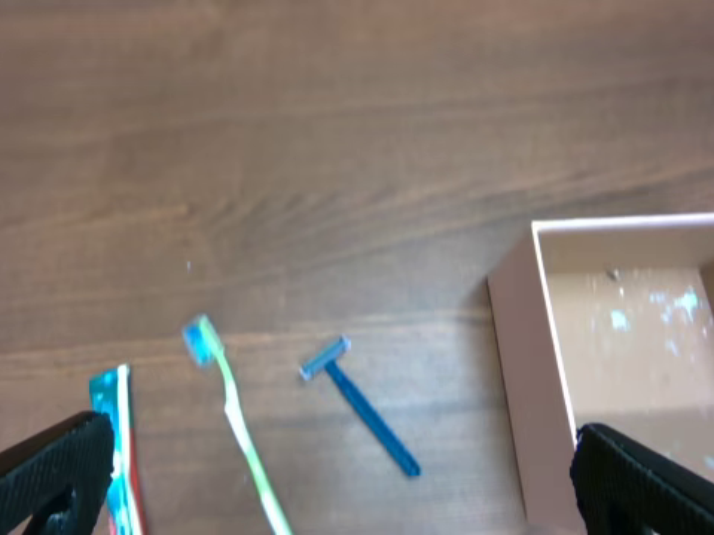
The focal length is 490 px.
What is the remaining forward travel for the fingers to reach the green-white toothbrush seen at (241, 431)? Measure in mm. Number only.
199
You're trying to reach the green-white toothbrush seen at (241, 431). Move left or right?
left
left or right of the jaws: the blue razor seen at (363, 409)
right
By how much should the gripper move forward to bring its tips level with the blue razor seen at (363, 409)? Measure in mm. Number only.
211
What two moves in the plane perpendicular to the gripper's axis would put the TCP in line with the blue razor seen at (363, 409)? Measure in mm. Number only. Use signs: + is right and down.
(17, 184)
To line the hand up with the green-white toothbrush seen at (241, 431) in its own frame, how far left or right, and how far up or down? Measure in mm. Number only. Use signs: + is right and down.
(-74, 196)
